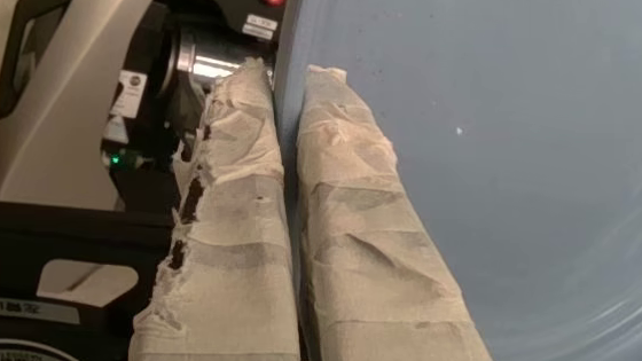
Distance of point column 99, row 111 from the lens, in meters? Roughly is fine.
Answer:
Point column 99, row 111 sits about 0.89 meters away.
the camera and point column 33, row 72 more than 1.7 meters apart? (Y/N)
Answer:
N
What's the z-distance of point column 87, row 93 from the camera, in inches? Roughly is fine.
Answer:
Point column 87, row 93 sits about 34 inches away.
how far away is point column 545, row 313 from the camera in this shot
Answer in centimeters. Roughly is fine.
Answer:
Maybe 20 centimeters.
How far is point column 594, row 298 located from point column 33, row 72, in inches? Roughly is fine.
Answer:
31 inches or so.
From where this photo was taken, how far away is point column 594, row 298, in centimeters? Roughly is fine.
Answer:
Maybe 20 centimeters.
